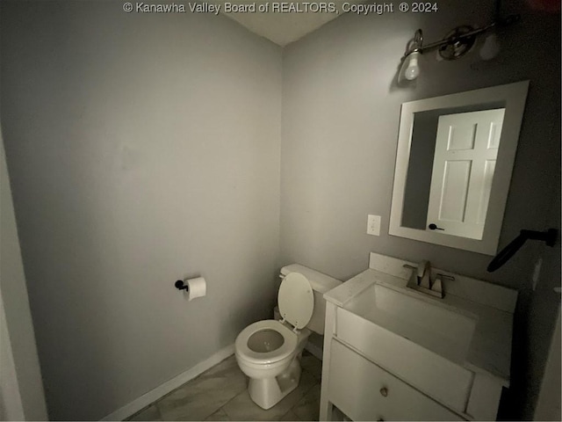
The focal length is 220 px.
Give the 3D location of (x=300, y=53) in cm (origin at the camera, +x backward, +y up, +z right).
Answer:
(-164, 117, 15)

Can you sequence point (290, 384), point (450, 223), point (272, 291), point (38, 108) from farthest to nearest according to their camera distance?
point (272, 291) → point (290, 384) → point (450, 223) → point (38, 108)

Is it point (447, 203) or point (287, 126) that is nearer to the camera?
point (447, 203)

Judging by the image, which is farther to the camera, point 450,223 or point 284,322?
point 284,322

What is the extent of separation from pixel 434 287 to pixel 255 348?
116 cm

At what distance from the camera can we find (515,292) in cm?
97

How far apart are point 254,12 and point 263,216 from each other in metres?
1.38

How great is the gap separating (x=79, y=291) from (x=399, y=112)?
1924 millimetres

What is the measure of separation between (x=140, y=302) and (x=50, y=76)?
117 centimetres

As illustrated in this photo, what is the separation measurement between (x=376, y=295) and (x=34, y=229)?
1.69m

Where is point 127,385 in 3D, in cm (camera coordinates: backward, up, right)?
(-132, -104, -91)

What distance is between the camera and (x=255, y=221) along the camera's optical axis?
1798mm

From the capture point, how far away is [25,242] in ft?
3.10

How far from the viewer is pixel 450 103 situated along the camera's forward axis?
1.09 m

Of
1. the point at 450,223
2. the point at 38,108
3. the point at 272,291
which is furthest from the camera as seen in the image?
the point at 272,291

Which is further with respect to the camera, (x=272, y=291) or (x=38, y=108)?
(x=272, y=291)

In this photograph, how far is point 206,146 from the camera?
1448 mm

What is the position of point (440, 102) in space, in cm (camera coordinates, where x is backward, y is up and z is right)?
(-111, 54, 80)

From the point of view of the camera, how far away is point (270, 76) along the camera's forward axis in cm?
172

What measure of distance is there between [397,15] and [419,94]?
17.6 inches

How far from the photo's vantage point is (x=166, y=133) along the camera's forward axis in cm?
127

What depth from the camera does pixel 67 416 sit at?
1.13 meters

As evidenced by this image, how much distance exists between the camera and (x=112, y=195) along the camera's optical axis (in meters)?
1.14
